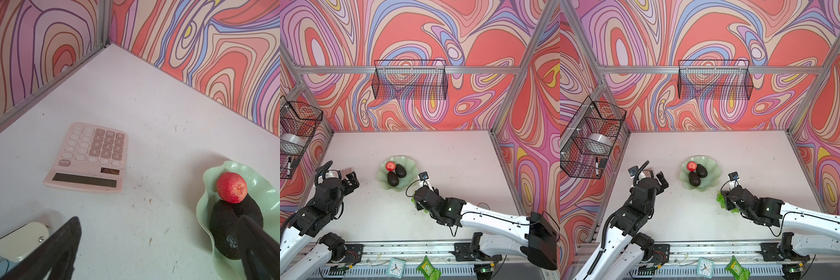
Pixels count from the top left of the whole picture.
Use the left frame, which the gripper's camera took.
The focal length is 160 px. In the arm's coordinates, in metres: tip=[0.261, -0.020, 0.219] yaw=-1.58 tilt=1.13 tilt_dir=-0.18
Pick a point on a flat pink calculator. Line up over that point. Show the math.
Flat pink calculator: pixel (89, 157)
Where the gripper would land: (110, 249)
Gap right in the image ≈ -0.062 m
Gap up in the image ≈ 0.131 m
Image right, in the arm's axes = (cos(yaw), sin(yaw)) = (cos(-1.58), sin(-1.58)) = (-0.009, -1.000)
Image up, in the arm's axes = (-sin(yaw), cos(yaw)) = (1.000, -0.009)
Move = gap right × image right + gap up × image up = -0.062 × (-0.009, -1.000) + 0.131 × (1.000, -0.009) = (0.132, 0.061) m
Target = tip + move = (0.261, -0.020) + (0.132, 0.061) = (0.393, 0.041) m
Length of the move = √(0.132² + 0.061²) = 0.145 m
Lined up already (within 0.02 m)? 0.145 ≥ 0.02, so no
